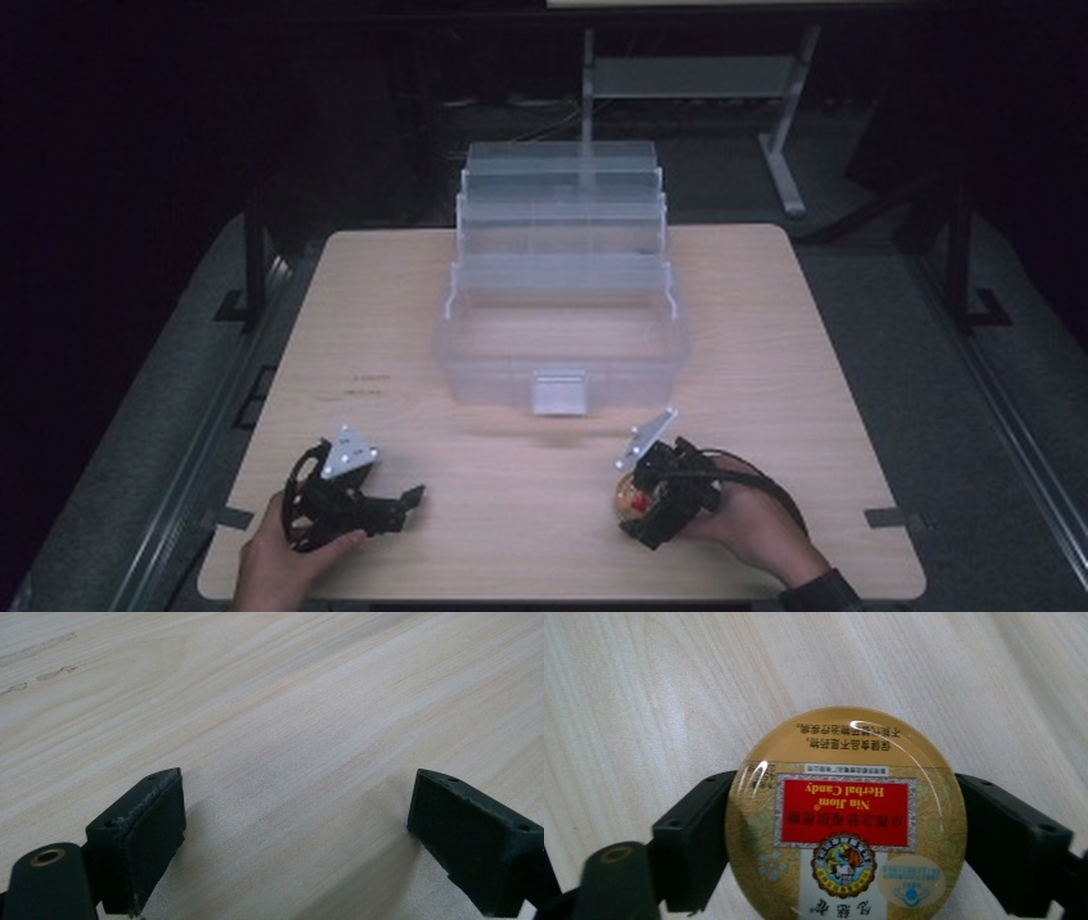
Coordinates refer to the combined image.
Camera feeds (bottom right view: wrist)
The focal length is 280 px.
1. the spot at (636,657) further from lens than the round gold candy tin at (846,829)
yes
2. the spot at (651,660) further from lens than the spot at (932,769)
yes
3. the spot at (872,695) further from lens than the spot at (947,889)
yes
